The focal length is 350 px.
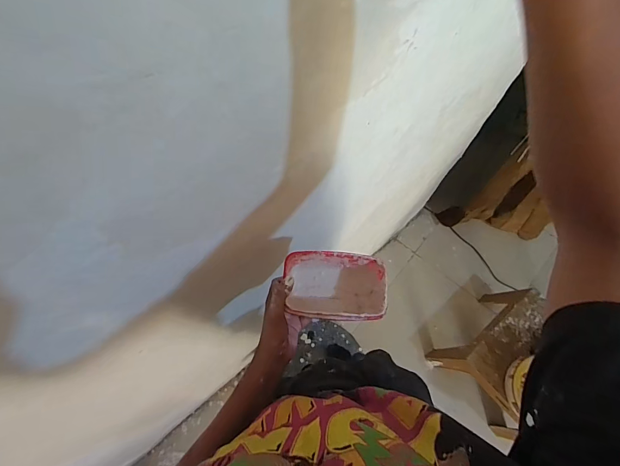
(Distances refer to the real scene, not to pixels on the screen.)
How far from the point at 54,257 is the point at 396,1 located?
410mm

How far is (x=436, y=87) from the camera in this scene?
0.662 metres

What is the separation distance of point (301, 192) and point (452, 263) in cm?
170.6

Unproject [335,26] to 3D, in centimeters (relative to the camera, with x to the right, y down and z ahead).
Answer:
(2.4, -19.2, 32.7)

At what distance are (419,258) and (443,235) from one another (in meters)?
0.193

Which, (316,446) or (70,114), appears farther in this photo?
(316,446)

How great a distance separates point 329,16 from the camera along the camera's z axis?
0.312 m

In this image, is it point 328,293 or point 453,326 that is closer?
point 328,293

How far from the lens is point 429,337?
1.922 meters

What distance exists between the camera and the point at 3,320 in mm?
313

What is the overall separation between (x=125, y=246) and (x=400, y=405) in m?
0.345

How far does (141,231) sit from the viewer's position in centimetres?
35.1

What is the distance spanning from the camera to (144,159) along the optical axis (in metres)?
0.288

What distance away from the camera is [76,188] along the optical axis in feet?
0.862

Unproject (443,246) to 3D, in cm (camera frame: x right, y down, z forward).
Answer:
(78.2, 8.1, 206.0)

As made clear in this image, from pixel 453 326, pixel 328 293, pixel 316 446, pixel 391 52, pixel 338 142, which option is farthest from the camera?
pixel 453 326

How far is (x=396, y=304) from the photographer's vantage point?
200.7 centimetres

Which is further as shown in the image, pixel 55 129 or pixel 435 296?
pixel 435 296

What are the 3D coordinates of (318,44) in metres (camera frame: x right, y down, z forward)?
(0.008, -0.176, 0.329)

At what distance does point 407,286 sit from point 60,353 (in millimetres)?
1826

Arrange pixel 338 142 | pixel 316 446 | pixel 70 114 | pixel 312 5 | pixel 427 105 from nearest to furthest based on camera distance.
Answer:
pixel 70 114
pixel 312 5
pixel 316 446
pixel 338 142
pixel 427 105

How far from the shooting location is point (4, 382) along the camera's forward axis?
396mm

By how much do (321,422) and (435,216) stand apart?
6.219ft
